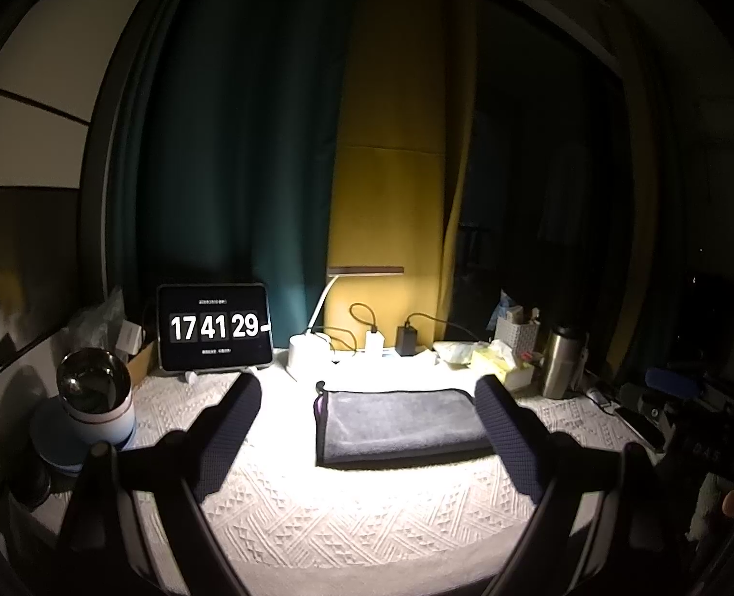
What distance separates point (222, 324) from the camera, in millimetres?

Approximately 568mm.

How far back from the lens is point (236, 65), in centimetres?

Close to 46.4cm.

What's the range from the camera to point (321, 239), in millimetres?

Close to 651mm.

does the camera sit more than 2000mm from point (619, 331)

No.

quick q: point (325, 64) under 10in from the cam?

No.

